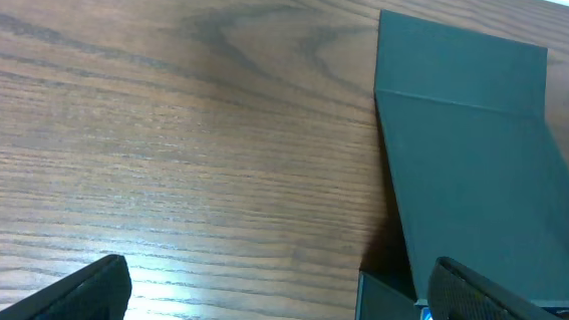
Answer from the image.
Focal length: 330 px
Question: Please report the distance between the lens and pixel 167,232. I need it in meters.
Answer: Seen from the camera, pixel 167,232 lies at a depth of 0.255m.

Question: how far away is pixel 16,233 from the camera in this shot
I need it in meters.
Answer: In this image, the depth of pixel 16,233 is roughly 0.229m.

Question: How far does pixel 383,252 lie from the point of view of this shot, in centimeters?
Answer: Looking through the camera, pixel 383,252 is about 30.2cm away.

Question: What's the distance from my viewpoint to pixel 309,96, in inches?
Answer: Pixel 309,96 is at a depth of 11.4in.

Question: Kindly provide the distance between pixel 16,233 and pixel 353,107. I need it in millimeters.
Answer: Going straight from pixel 16,233 to pixel 353,107 covers 284mm.

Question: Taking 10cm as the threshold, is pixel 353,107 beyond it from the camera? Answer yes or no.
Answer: yes

